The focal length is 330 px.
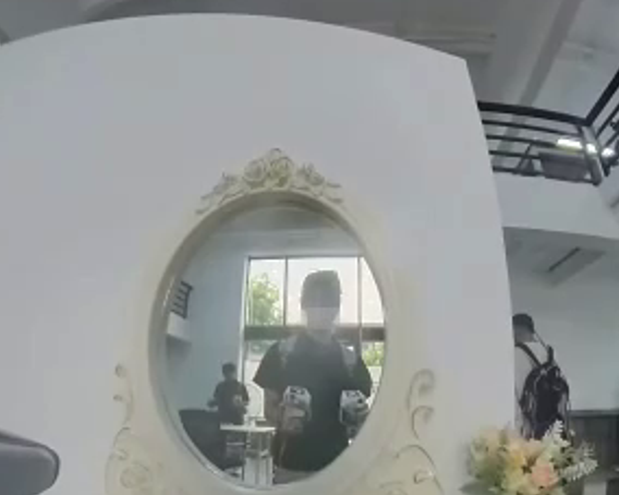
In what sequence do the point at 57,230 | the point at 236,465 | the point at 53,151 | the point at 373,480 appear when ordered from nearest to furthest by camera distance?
the point at 373,480, the point at 236,465, the point at 57,230, the point at 53,151

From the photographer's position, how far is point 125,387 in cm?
56.3

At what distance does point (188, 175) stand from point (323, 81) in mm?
393

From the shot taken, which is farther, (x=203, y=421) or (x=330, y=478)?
(x=203, y=421)

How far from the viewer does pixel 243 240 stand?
27.54 inches

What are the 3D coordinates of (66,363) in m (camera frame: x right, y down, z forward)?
(-0.531, 0.211, 0.596)

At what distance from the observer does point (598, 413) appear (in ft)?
8.007

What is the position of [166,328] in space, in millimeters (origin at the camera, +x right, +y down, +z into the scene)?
(-297, 153, 642)

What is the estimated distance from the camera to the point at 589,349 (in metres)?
2.738

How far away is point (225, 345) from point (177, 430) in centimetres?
19.4

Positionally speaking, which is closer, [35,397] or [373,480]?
[373,480]

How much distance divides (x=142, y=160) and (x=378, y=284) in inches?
24.59

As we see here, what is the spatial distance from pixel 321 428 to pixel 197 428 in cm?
24.7

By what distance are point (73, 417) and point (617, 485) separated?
4410 millimetres

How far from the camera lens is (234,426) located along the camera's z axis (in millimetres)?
538

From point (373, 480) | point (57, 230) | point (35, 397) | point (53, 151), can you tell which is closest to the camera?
point (373, 480)

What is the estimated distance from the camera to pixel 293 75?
857mm

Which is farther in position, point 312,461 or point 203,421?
point 203,421

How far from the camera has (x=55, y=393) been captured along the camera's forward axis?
570 millimetres

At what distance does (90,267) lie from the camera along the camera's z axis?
2.244 feet

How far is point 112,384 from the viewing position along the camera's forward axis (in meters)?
0.568

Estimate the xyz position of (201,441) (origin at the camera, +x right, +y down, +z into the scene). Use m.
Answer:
(-0.213, 0.354, 0.533)

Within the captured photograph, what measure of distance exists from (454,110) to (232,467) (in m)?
0.928
